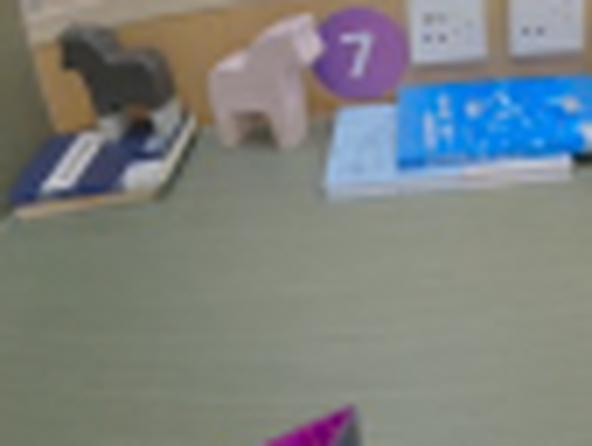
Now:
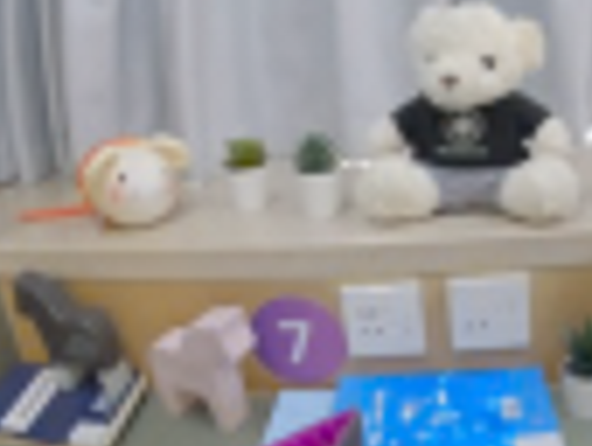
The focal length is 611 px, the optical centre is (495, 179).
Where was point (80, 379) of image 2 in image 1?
[127, 129]
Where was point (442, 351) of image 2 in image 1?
[500, 57]
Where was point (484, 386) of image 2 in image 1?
[542, 89]
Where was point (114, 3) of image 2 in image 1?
out of view
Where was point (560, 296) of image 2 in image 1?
out of view
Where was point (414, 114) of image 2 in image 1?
out of view
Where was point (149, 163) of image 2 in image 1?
out of view
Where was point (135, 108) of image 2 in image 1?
out of view
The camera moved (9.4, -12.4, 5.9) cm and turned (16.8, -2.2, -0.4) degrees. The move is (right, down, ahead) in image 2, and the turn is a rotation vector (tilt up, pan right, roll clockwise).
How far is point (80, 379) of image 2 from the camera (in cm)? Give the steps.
In image 1: (127, 129)
Lens distortion: too large to triangulate
Estimated depth: about 61.3 cm
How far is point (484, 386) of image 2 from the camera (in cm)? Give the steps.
In image 1: (542, 89)
Lens distortion: too large to triangulate
Estimated depth: about 64.7 cm
